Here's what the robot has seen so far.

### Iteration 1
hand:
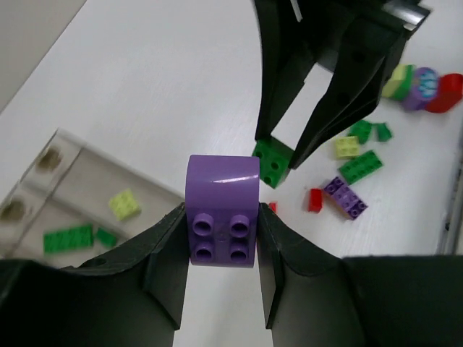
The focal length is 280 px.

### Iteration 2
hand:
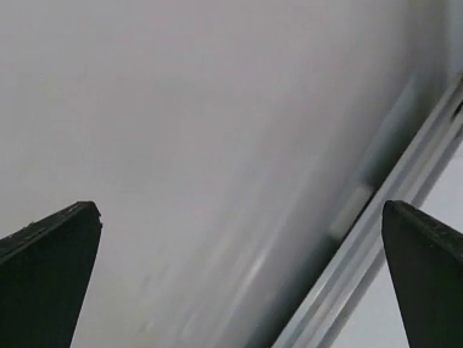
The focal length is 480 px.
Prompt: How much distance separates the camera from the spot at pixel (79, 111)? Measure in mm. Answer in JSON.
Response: {"estimate_mm": 244}

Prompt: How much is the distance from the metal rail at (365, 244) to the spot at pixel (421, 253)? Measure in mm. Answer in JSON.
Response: {"estimate_mm": 424}

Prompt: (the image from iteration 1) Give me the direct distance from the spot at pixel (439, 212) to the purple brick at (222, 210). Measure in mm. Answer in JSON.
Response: {"estimate_mm": 442}

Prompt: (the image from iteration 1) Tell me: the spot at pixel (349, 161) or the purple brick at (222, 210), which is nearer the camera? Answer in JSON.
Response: {"estimate": "purple brick at (222, 210)"}

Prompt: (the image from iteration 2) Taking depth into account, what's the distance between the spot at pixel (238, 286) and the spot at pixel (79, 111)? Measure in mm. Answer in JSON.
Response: {"estimate_mm": 292}

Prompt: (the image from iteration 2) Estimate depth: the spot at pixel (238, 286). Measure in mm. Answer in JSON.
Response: {"estimate_mm": 484}

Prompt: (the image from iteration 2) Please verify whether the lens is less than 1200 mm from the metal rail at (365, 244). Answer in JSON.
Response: {"estimate": true}

